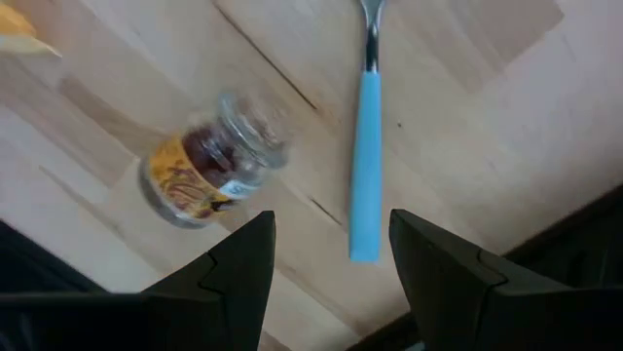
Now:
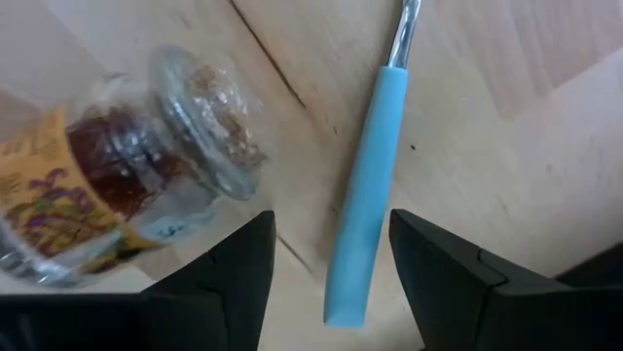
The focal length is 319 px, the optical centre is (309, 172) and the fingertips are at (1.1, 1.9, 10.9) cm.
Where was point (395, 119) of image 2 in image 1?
[377, 112]
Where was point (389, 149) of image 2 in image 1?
[376, 137]
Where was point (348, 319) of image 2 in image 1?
[367, 255]
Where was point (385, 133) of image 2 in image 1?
[372, 124]
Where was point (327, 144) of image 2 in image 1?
[336, 132]
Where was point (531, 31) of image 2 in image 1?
[474, 26]
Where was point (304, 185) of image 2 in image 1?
[324, 163]
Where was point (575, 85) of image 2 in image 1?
[526, 58]
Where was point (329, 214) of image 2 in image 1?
[344, 181]
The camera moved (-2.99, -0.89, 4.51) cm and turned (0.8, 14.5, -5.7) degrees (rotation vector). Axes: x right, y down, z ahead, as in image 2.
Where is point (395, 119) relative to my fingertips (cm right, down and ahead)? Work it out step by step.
Match in image 1: (377, 112)
Lens distortion: small
With the camera's turn undone = (377, 112) rotated by (-0.8, -14.5, 5.7) degrees = (301, 121)
Shift in x = 301 - 395 = -94 px
Pixels from centre = 301 - 309 = -8 px
Depth = (focal length * move right - pixels from centre * move ahead) / shift = (319 * (-2.99) - (-8) * 4.51) / (-94) = (-953.81 - (-36.08)) / (-94) = -917.73 / (-94) = 9.8 cm
Right of the camera = (x - centre x) * depth / focal length = (395 - 309) * 9.8 / 319 = 2.6 cm
Down from the camera = (y - centre y) * depth / focal length = (119 - 172) * 9.8 / 319 = -1.6 cm
From the fingertips = (right, down, depth) - fingertips = (2.6, -1.6, 9.8) - (1.1, 1.9, 10.9) = (1.5, -3.5, -1.1) cm
Between the fingers? no
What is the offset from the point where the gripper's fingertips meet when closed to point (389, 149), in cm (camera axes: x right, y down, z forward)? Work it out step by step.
Match in image 1: (376, 137)
Lens distortion: small
With the camera's turn undone = (376, 137) rotated by (-0.8, -14.5, 5.7) degrees = (297, 145)
Shift in x = 297 - 389 = -92 px
Pixels from centre = 297 - 309 = -12 px
Depth = (focal length * move right - pixels from centre * move ahead) / shift = (319 * (-2.99) - (-12) * 4.51) / (-92) = (-953.81 - (-54.12)) / (-92) = -899.69 / (-92) = 9.8 cm
Right of the camera = (x - centre x) * depth / focal length = (389 - 309) * 9.8 / 319 = 2.5 cm
Down from the camera = (y - centre y) * depth / focal length = (149 - 172) * 9.8 / 319 = -0.7 cm
From the fingertips = (right, down, depth) - fingertips = (2.5, -0.7, 9.8) - (1.1, 1.9, 10.9) = (1.4, -2.6, -1.1) cm
Between the fingers? no
